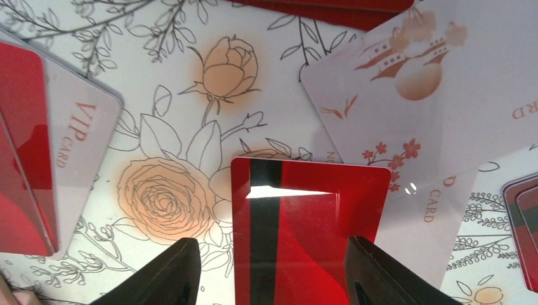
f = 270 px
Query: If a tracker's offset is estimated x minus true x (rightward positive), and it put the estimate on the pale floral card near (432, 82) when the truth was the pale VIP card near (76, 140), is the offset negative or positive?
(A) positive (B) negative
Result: A
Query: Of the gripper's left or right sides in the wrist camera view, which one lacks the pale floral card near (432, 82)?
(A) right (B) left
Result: B
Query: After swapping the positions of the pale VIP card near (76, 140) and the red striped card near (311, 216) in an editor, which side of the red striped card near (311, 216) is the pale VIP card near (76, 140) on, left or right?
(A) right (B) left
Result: A
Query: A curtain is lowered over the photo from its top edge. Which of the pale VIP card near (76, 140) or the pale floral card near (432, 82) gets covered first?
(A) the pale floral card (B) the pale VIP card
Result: A
